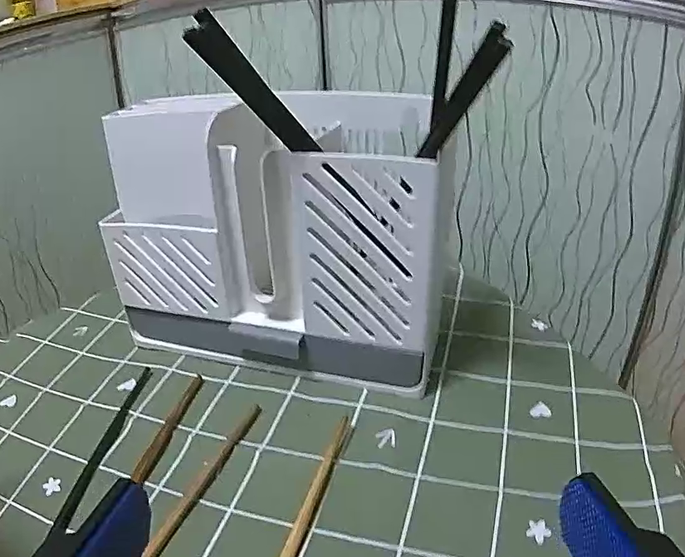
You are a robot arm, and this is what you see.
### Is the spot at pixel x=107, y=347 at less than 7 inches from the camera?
no

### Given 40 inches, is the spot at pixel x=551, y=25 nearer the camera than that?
yes

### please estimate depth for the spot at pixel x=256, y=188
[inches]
12.2

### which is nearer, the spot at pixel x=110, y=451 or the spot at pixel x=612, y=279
spot at pixel x=110, y=451

